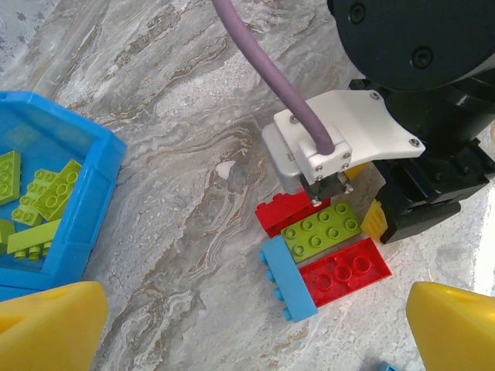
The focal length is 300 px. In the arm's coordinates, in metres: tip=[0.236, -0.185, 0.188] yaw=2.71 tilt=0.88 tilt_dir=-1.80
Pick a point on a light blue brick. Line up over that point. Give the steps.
Light blue brick: pixel (291, 291)
Where the gripper would land: (302, 310)
Error right in the image ~ -0.008 m
Error up in the image ~ 0.013 m
Image right, in the arm's axes = (cos(yaw), sin(yaw)) = (cos(2.71), sin(2.71)) = (-0.908, 0.418)
Image up, in the arm's axes = (-sin(yaw), cos(yaw)) = (-0.418, -0.908)
Move = error right * image right + error up * image up = -0.008 * (-0.908, 0.418) + 0.013 * (-0.418, -0.908) = (0.002, -0.015) m
Target = tip + move = (0.236, -0.185) + (0.002, -0.015) = (0.238, -0.200) m
Length of the move = sqrt(0.002**2 + (-0.015)**2) = 0.015 m
Lined up before moving (within 0.02 m)? 0.015 < 0.02, so yes
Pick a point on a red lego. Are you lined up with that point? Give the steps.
Red lego: pixel (358, 266)
Where the gripper would land: (302, 310)
Error right in the image ~ 0.044 m
Error up in the image ~ 0.032 m
Image right, in the arm's axes = (cos(yaw), sin(yaw)) = (cos(2.71), sin(2.71)) = (-0.908, 0.418)
Image up, in the arm's axes = (-sin(yaw), cos(yaw)) = (-0.418, -0.908)
Move = error right * image right + error up * image up = 0.044 * (-0.908, 0.418) + 0.032 * (-0.418, -0.908) = (-0.053, -0.011) m
Target = tip + move = (0.236, -0.185) + (-0.053, -0.011) = (0.183, -0.196) m
Length of the move = sqrt((-0.053)**2 + (-0.011)**2) = 0.054 m
Lined up (within 0.02 m)? 0.054 >= 0.02, so no
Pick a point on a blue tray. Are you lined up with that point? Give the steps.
Blue tray: pixel (50, 135)
Where the gripper would land: (302, 310)
Error right in the image ~ -0.237 m
Error up in the image ~ 0.164 m
Image right, in the arm's axes = (cos(yaw), sin(yaw)) = (cos(2.71), sin(2.71)) = (-0.908, 0.418)
Image up, in the arm's axes = (-sin(yaw), cos(yaw)) = (-0.418, -0.908)
Move = error right * image right + error up * image up = -0.237 * (-0.908, 0.418) + 0.164 * (-0.418, -0.908) = (0.147, -0.248) m
Target = tip + move = (0.236, -0.185) + (0.147, -0.248) = (0.383, -0.433) m
Length of the move = sqrt(0.147**2 + (-0.248)**2) = 0.288 m
Lined up (within 0.02 m)? 0.288 >= 0.02, so no
